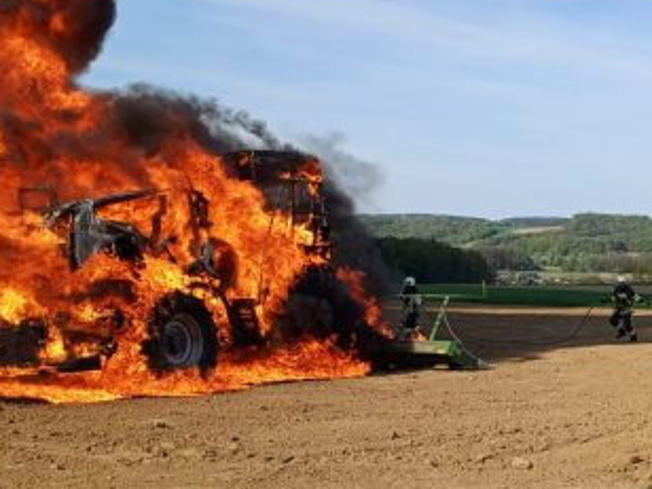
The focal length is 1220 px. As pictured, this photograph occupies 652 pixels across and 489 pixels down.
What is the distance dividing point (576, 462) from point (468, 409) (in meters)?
4.16

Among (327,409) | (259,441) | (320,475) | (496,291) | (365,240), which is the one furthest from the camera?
(496,291)

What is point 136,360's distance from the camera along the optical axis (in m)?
16.5

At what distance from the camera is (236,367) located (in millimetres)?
19161

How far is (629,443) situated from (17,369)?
772 centimetres

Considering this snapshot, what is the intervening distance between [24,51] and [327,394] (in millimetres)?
6656

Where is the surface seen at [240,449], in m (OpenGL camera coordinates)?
(-0.80, -1.96, -11.86)

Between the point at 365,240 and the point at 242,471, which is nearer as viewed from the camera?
the point at 242,471

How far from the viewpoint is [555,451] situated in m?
11.8

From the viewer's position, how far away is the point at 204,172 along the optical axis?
1910 cm

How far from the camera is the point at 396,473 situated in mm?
10630

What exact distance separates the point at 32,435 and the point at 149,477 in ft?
8.25

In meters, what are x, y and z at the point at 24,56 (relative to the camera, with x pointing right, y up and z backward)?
(-4.29, 2.71, -18.35)

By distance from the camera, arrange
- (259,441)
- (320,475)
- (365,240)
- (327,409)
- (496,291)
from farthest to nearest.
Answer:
1. (496,291)
2. (365,240)
3. (327,409)
4. (259,441)
5. (320,475)

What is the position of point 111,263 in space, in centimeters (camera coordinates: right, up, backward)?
(-278, -25, -1655)

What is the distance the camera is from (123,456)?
37.4ft

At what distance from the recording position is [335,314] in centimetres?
2075

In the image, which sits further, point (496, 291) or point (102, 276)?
point (496, 291)

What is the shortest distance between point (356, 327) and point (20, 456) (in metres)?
10.5

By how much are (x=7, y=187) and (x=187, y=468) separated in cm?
743

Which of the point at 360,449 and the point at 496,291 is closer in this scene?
the point at 360,449

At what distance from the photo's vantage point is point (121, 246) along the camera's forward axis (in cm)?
1700

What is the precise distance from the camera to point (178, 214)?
59.9ft
